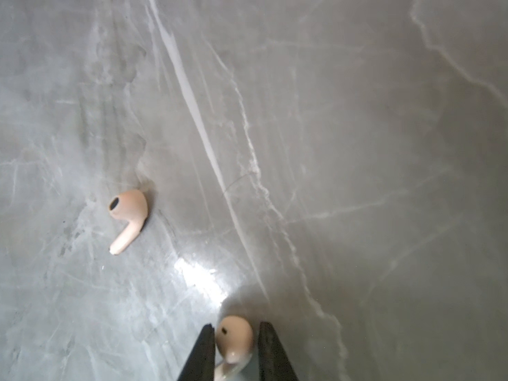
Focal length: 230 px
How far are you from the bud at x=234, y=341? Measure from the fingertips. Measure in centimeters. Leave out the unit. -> 0.3
